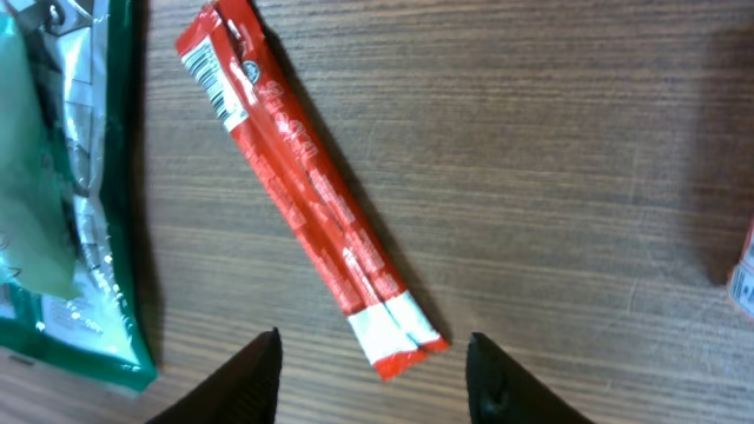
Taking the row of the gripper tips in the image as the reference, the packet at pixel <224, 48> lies above it.
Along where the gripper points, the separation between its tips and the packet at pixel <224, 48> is 7.3 centimetres.
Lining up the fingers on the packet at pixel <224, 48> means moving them 5.3 centimetres left and 6.8 centimetres up.
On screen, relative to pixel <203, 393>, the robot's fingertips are higher.
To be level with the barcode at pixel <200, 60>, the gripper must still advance 7.5 centimetres.
